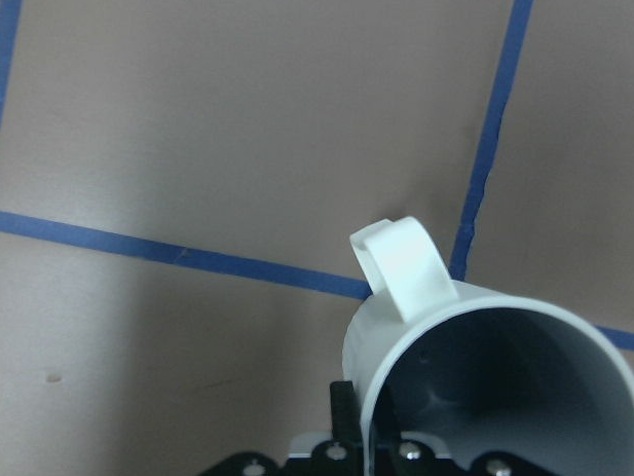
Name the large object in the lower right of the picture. It is a white cup with a handle.
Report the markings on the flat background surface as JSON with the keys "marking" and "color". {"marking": "crossing straight lines", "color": "blue"}
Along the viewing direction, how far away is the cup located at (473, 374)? 22.9 cm
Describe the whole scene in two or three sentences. A white cup with a handle and a dark interior is seen close up above a greyish-beige surface crossed by blue lines. Black gripper parts with metal screws are visible along the bottom edge, right by the cup's rim.
